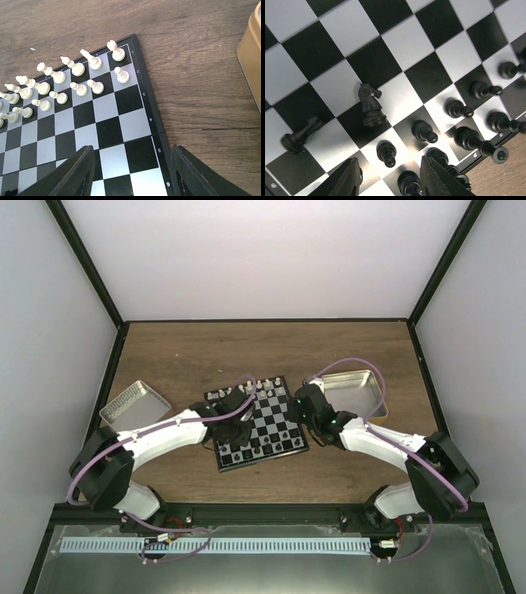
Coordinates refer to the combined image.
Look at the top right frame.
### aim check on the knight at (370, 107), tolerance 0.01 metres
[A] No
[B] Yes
[A]

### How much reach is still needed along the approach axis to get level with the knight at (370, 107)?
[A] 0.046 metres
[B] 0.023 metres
[A]

